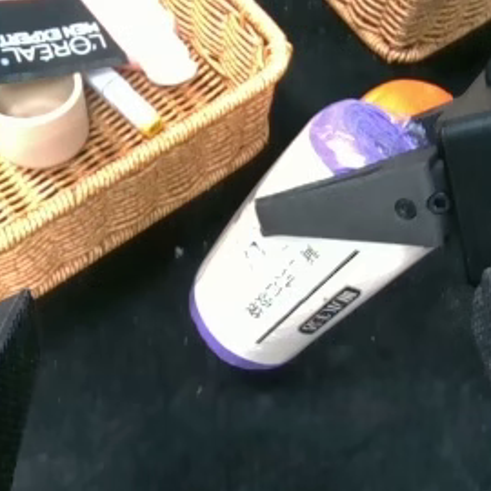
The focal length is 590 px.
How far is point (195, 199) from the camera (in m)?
0.34
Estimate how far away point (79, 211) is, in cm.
27.6
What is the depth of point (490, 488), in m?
0.29
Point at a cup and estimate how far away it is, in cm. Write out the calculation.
Location: (35, 117)
Opposite edges: (28, 168), (31, 81)
Apparent size = √((31 − 28)² + (168 − 81)²) = 87 px
True size ≈ 4.5 cm
Depth = focal length × true size / apparent size = 590 × 4.5 / 87 = 30.5 cm
